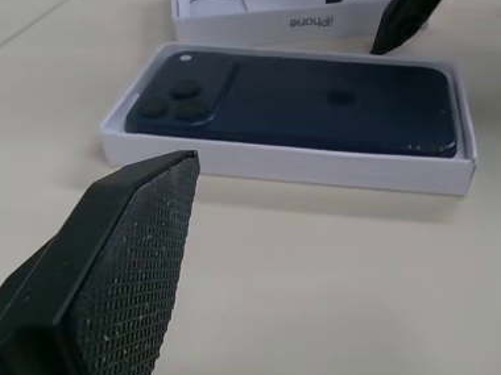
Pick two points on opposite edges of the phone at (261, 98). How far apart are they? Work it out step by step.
Actual size ≈ 14.8 cm
Edge pixels: (145, 89), (455, 115)
Size in the image = √((455 - 145)² + (115 - 89)²) = 311 px
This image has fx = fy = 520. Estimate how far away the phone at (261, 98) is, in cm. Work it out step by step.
Depth = focal length · actual size / size in the image = 520 · 14.8 / 311 = 24.7 cm
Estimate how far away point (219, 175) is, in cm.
24.0
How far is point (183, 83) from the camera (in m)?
0.252
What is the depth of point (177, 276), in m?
0.091
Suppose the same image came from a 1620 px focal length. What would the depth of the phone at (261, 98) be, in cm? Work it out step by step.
Depth = focal length · actual size / size in the image = 1620 · 14.8 / 311 = 77.1 cm
